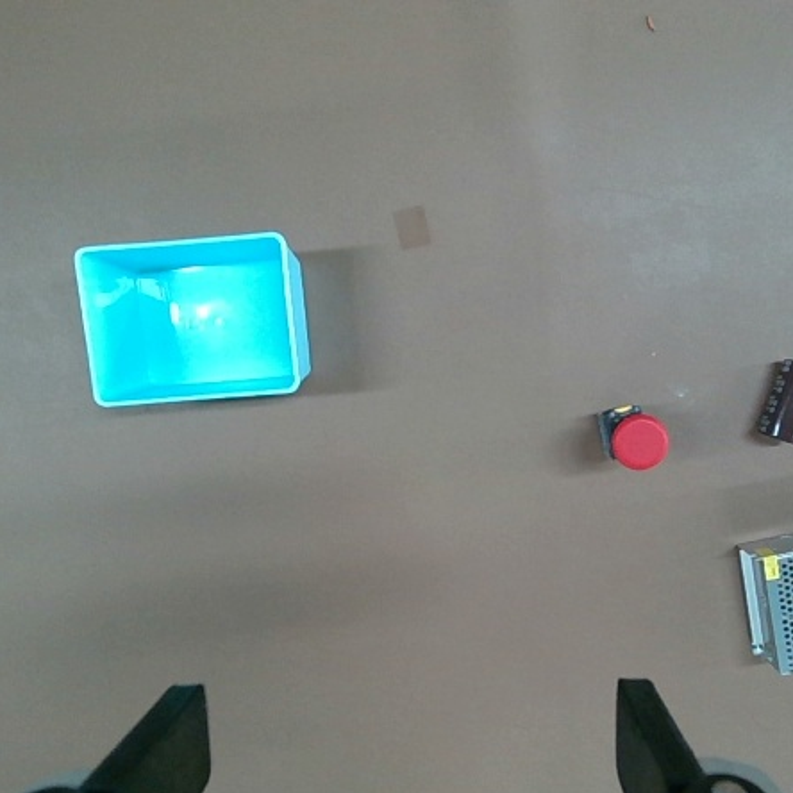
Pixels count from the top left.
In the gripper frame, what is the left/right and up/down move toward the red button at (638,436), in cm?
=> 13.4 centimetres to the right and 3.4 centimetres up
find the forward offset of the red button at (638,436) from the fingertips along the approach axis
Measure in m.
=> 0.319 metres
